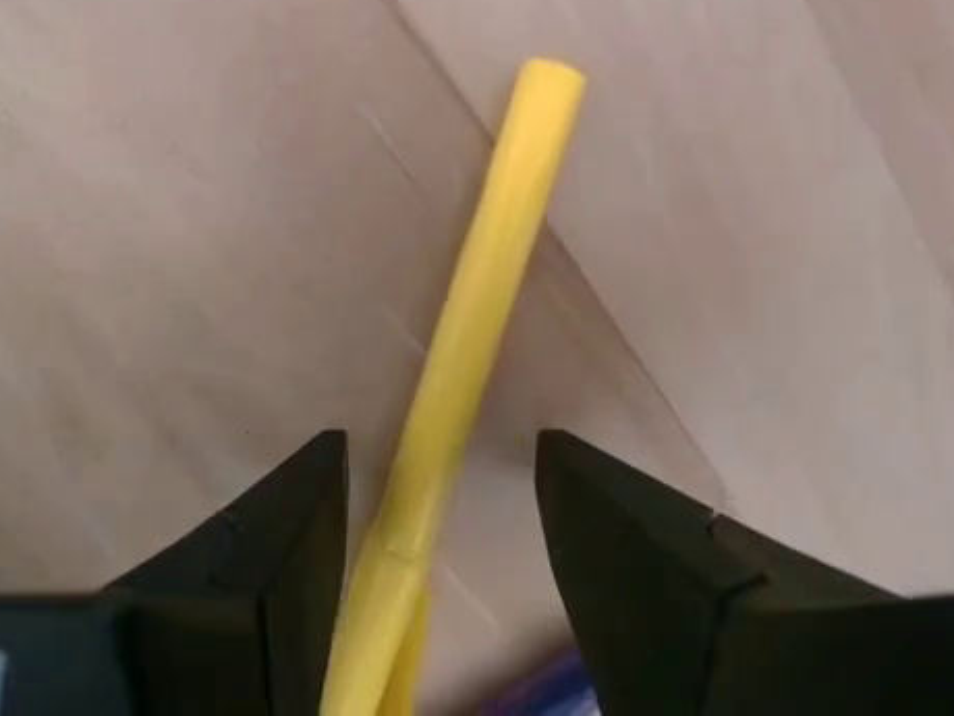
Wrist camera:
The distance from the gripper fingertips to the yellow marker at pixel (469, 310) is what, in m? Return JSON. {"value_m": 0.027}
